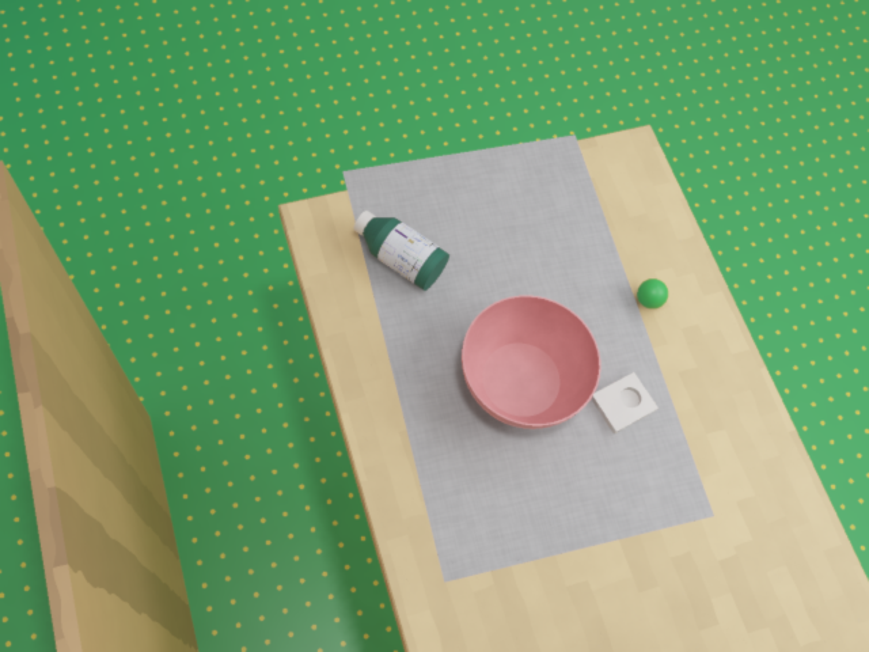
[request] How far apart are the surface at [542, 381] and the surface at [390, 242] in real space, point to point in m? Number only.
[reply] 0.253
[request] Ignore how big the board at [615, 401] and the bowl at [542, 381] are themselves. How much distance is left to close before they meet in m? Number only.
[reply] 0.027
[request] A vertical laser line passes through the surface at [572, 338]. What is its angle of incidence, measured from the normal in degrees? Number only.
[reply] 66
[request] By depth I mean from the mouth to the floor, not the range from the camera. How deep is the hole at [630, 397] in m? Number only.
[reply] 0.009
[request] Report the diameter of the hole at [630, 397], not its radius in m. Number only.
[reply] 0.027
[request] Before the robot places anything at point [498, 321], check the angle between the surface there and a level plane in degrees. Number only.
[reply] 64
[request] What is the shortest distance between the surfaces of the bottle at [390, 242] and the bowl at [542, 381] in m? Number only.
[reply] 0.085
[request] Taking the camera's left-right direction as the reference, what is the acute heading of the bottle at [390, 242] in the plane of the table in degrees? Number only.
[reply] 36
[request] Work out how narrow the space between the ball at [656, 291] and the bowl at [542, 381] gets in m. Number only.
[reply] 0.115
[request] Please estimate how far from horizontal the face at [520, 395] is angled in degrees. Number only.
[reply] 0
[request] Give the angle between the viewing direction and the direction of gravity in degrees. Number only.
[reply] 25
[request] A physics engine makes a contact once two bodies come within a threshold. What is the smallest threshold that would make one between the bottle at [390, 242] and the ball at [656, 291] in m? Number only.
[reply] 0.245
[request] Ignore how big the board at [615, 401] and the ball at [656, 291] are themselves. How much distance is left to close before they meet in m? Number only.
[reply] 0.090
